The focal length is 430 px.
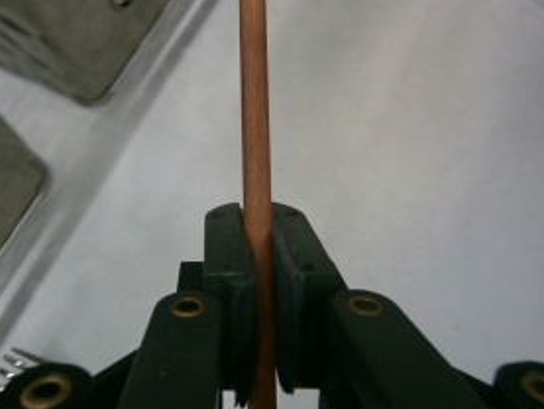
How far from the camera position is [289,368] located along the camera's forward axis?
0.080m

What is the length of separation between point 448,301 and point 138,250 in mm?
134

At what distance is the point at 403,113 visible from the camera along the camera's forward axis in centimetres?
21.7

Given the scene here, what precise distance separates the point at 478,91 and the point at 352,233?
9.9 centimetres

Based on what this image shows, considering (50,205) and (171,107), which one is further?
(171,107)

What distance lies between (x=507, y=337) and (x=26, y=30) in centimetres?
23.0

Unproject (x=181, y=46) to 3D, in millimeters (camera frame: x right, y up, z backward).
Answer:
(-48, 84, -222)

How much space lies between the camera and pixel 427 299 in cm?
18.7

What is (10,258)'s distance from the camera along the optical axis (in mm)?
176

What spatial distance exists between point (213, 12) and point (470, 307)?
0.191m

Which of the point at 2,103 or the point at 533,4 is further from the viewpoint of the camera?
the point at 533,4

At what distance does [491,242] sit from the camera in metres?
0.198

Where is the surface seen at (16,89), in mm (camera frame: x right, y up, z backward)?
(-132, 60, -205)

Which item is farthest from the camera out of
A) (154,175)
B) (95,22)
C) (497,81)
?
(497,81)

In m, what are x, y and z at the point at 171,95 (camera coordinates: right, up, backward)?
(-0.051, 0.055, -0.211)

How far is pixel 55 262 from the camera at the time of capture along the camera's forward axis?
7.01 inches

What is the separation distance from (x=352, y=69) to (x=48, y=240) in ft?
0.558

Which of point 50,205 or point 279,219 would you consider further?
point 50,205

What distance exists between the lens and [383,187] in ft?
0.666

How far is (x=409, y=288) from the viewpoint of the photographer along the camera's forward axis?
0.188m

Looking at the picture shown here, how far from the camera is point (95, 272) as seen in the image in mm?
178

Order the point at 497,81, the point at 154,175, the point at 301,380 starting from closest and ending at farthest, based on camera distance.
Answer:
1. the point at 301,380
2. the point at 154,175
3. the point at 497,81

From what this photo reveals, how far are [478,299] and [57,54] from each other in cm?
20.3
